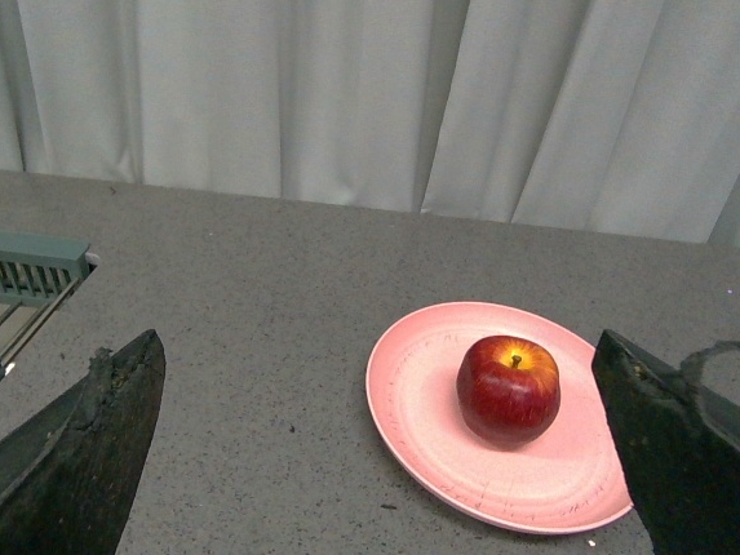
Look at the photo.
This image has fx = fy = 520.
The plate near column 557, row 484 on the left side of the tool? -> No
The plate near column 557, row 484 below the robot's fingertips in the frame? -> Yes
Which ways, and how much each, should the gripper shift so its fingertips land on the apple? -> Right 121 millimeters, down 203 millimeters and forward 187 millimeters
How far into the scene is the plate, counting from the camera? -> 379 millimeters
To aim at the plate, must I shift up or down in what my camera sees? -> Down
